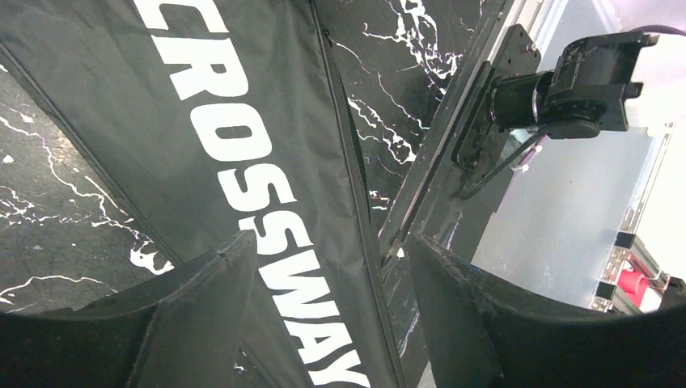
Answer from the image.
Could you tell me the width of the white lettering at <215, 116>?
1) 4 in 2) 6 in 3) 2 in 4) 1 in
Answer:
3
What is the distance between the camera and the bag?
1) 6 in 2) 10 in
Answer:
2
